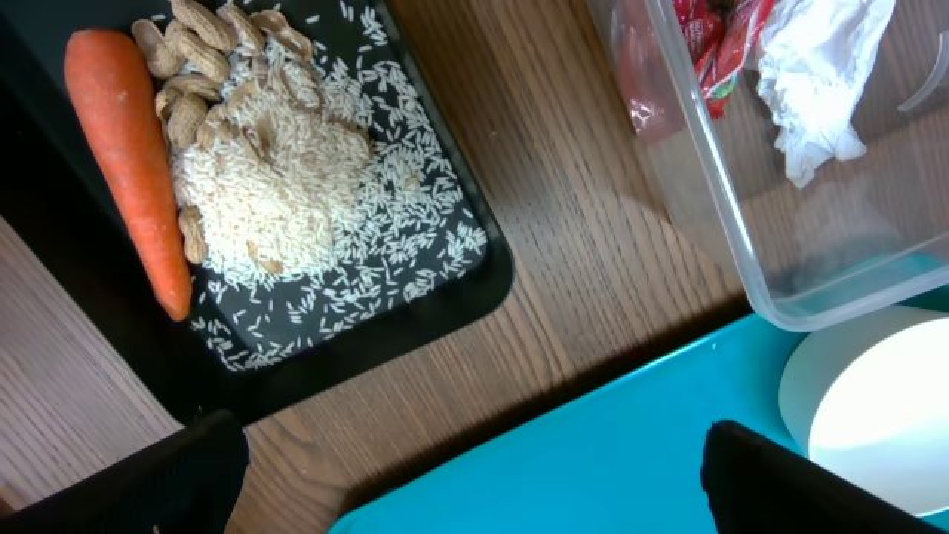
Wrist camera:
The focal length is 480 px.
Prompt: Sideways and up-down adjustment to point the claw at the white napkin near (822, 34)?
Response: 14.7 cm to the right; 7.2 cm up.

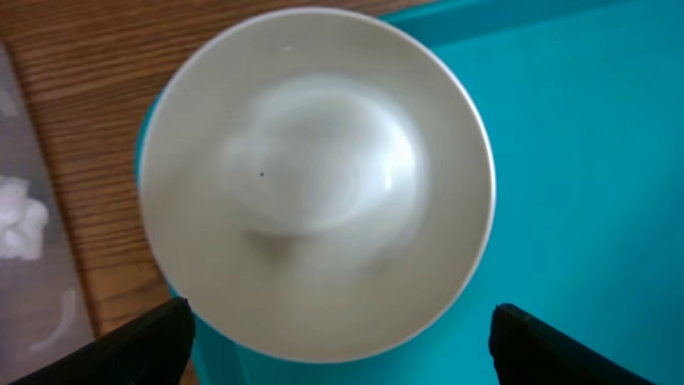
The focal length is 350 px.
Prompt: Sideways and up-down adjustment to point the claw at the teal tray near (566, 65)?
Response: 9.8 cm to the right; 5.6 cm up.

